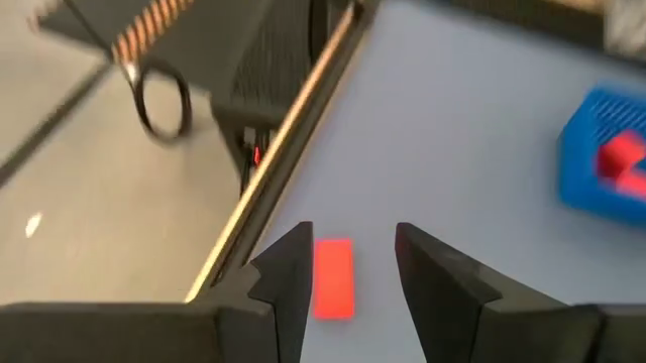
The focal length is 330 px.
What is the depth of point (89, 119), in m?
1.322
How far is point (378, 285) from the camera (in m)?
0.275
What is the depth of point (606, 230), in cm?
30.7
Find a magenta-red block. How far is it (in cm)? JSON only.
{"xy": [335, 276], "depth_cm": 26.1}
